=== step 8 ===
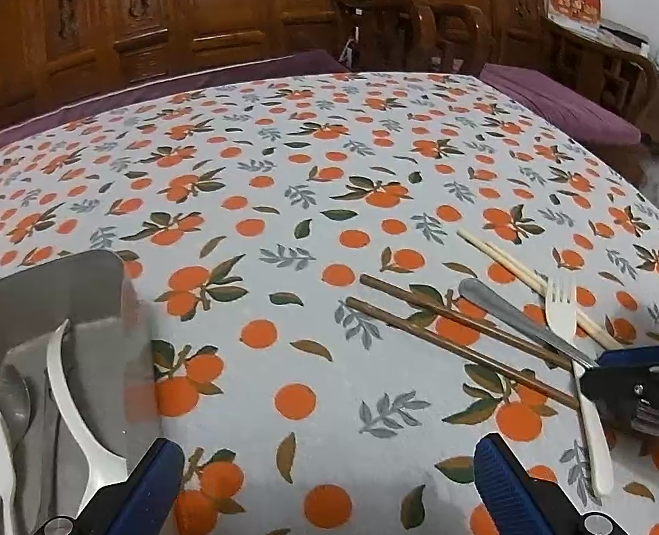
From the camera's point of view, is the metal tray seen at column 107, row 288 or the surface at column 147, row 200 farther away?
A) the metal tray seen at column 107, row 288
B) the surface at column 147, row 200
B
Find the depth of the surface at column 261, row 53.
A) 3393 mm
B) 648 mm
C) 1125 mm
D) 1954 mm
C
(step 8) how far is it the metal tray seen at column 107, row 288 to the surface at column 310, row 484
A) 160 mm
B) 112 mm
A
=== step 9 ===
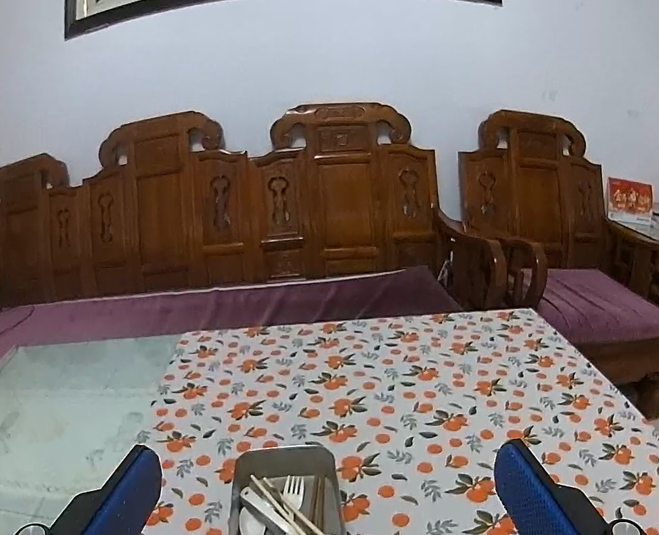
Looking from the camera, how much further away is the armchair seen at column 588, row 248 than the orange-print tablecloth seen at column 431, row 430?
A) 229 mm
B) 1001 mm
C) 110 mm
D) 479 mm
B
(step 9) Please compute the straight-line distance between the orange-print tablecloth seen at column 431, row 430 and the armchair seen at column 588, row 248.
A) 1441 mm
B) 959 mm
A
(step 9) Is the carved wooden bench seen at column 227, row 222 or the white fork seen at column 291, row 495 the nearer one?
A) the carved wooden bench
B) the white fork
B
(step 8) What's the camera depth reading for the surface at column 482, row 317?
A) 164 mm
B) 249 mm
B
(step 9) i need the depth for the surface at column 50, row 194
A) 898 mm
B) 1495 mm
B
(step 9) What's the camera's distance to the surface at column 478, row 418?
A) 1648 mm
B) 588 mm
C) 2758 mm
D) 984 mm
B
